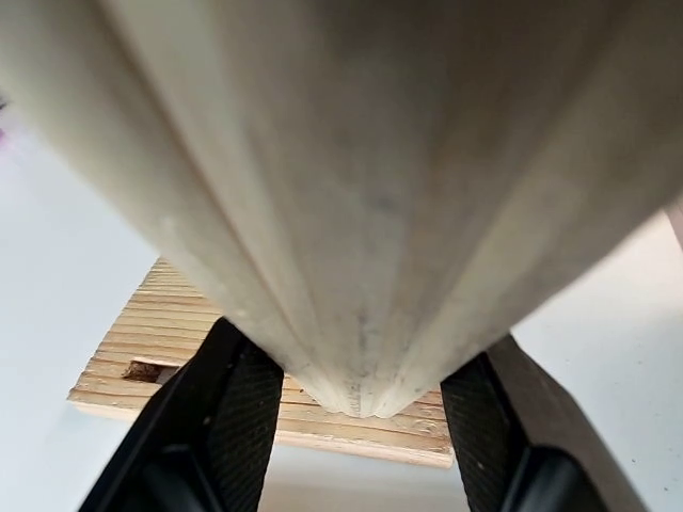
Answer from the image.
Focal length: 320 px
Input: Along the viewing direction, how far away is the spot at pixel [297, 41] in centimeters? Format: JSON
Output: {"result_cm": 3.1}
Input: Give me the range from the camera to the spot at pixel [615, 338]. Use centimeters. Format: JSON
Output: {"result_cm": 20.7}
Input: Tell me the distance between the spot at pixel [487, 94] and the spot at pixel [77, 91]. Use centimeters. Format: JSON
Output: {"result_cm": 4.4}
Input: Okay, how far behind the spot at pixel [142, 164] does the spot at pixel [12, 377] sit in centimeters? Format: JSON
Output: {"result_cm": 19.1}
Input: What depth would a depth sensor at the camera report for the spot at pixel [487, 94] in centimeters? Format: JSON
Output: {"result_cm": 3.3}
